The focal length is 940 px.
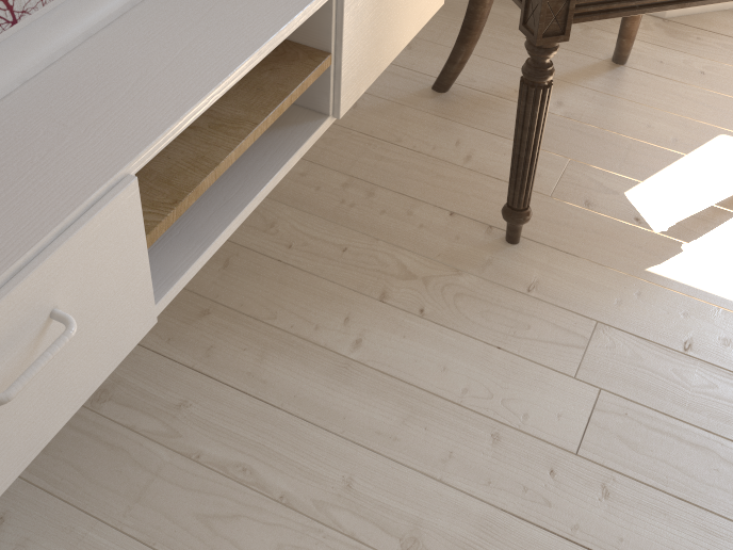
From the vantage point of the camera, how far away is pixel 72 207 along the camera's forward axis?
0.78 meters

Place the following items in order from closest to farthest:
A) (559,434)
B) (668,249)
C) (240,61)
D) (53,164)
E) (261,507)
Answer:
1. (53,164)
2. (240,61)
3. (261,507)
4. (559,434)
5. (668,249)

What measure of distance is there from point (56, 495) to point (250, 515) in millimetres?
222

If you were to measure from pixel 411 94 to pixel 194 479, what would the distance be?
2.78ft

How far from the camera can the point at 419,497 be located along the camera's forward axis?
112 centimetres

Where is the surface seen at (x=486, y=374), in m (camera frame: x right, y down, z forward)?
(0.16, 0.13, 1.25)

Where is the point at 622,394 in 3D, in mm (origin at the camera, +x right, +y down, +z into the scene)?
(331, 153, 1237)

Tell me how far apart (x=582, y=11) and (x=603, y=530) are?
2.05ft

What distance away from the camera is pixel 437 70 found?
1749mm

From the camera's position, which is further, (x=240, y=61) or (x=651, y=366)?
(x=651, y=366)

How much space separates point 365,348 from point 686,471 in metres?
0.42

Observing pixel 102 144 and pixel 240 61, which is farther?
pixel 240 61

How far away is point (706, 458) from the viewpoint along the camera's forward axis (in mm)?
1176

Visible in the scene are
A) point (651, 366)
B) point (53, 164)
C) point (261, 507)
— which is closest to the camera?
point (53, 164)

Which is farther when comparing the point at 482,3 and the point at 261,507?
the point at 482,3

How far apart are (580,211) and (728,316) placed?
27 cm

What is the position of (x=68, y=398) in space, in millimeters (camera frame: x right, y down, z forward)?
(-268, 109, 862)

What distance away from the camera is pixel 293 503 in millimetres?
1107

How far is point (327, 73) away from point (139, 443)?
505mm

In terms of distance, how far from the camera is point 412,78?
5.67 feet

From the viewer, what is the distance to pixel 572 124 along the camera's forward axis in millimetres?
1649

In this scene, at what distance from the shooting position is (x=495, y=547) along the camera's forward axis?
1082 mm

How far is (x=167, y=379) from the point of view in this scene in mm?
1218
